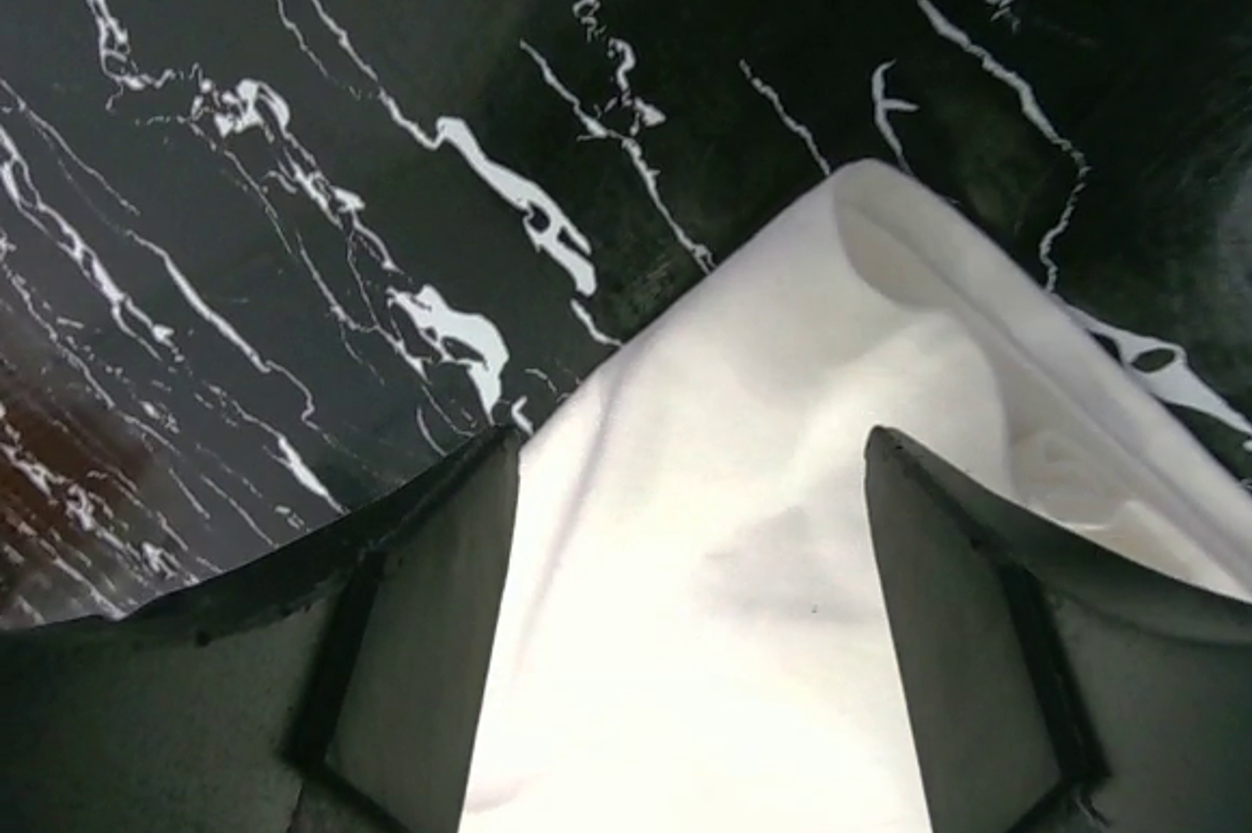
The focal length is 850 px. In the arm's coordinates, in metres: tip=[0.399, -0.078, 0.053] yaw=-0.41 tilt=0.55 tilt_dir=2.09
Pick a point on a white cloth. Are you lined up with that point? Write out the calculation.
White cloth: at (693, 689)
Spot straight below the gripper: (771, 343)
Offset right in the picture ≈ -0.021 m
Offset up in the picture ≈ -0.132 m
Picture right, in the arm's axes = (cos(yaw), sin(yaw)) = (cos(-0.41), sin(-0.41)) = (0.917, -0.399)
Picture up, in the arm's axes = (-sin(yaw), cos(yaw)) = (0.399, 0.917)
Move = offset right * picture right + offset up * picture up = -0.021 * (0.917, -0.399) + (-0.132) * (0.399, 0.917) = (-0.072, -0.113) m
Goal = tip + move = (0.399, -0.078) + (-0.072, -0.113) = (0.327, -0.191) m
Length of the move = sqrt((-0.072)^2 + (-0.113)^2) = 0.134 m
Lined up (within 0.02 m)? 0.134 >= 0.02, so no
